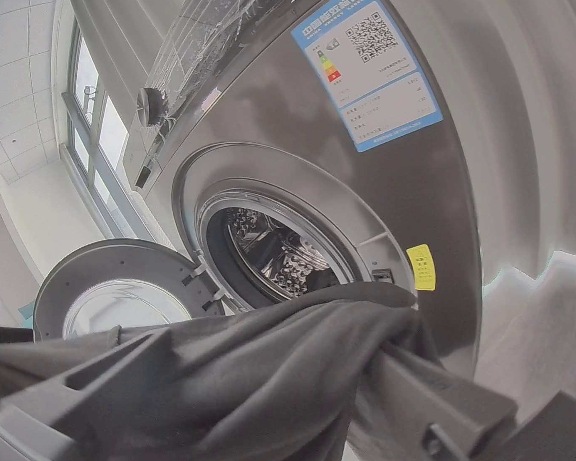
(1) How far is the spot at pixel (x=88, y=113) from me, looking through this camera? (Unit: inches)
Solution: Estimated at 61 in.
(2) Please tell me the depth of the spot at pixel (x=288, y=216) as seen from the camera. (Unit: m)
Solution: Roughly 0.25 m from the viewpoint.
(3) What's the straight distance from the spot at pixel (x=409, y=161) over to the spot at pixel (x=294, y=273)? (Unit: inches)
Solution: They're about 21 in apart.
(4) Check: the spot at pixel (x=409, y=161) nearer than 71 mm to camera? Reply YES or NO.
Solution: NO
